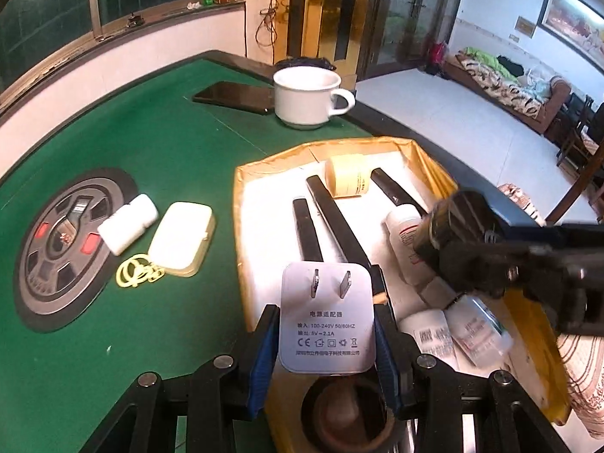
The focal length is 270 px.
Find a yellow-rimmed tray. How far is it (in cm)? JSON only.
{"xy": [250, 235], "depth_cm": 22.1}
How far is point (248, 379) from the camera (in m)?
0.072
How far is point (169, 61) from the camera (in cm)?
90.8
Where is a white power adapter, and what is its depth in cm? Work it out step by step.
Pixel: (326, 319)
Opposite edges: (280, 316), (373, 319)
Apparent span = √((373 - 280)² + (319 - 316)²) = 93 px
Real span ≈ 3.9 cm
Depth = focal length · real span / apparent span = 270 · 3.9 / 93 = 11.3 cm
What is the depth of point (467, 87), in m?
2.974
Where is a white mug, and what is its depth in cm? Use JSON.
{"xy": [309, 95], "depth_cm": 29.0}
